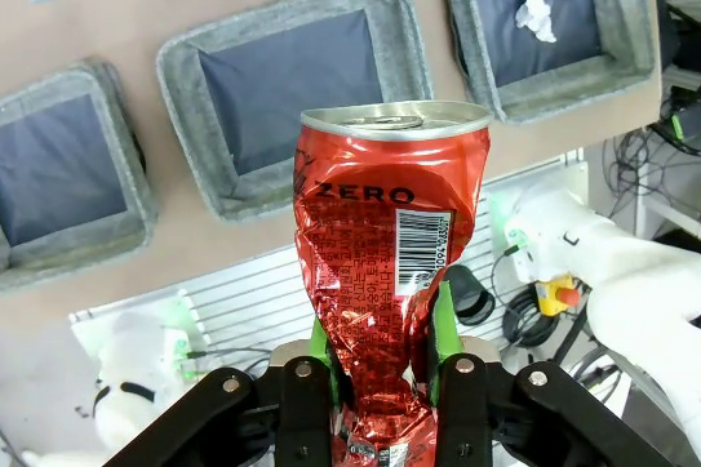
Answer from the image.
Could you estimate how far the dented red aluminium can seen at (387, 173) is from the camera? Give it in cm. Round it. Close to 11 centimetres.
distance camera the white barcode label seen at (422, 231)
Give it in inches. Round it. The camera is 5 inches from the white barcode label seen at (422, 231).
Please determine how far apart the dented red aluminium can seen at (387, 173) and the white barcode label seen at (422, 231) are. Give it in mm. Around 17 millimetres.
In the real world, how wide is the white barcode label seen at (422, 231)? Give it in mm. About 13 millimetres across.
